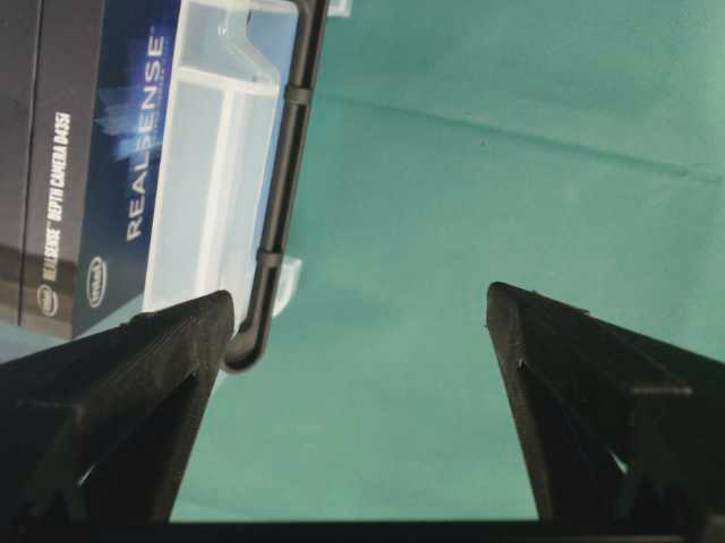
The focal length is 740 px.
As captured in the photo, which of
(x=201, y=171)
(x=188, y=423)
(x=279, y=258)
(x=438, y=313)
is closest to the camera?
(x=188, y=423)

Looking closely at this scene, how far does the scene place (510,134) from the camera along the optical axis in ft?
1.12

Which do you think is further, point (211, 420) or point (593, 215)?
point (211, 420)

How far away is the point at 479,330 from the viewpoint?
14.60 inches

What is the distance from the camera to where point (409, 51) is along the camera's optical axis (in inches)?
13.38

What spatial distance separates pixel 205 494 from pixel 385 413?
0.12 m

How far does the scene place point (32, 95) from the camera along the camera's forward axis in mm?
245

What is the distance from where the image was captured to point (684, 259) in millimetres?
343

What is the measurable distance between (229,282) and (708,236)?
0.23 m

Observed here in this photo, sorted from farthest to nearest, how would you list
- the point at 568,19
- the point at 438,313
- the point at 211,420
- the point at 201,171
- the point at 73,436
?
the point at 211,420, the point at 438,313, the point at 568,19, the point at 201,171, the point at 73,436

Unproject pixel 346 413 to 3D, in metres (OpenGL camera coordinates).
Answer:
(-0.008, -0.072, -0.398)

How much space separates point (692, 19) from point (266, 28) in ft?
0.66

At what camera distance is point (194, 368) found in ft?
0.45

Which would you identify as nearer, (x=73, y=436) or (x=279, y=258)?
(x=73, y=436)

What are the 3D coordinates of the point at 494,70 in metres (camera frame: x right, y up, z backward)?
(0.061, 0.096, -0.335)

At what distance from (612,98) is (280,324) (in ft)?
0.64

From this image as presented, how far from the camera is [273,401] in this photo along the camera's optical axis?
1.324 ft

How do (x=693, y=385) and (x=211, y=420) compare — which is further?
(x=211, y=420)

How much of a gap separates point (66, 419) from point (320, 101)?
0.28 metres

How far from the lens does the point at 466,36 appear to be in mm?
333

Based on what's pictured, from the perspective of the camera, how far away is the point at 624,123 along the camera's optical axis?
13.04 inches

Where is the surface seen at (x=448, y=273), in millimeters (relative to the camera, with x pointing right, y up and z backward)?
(44, 4, -366)

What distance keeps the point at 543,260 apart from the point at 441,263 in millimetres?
49
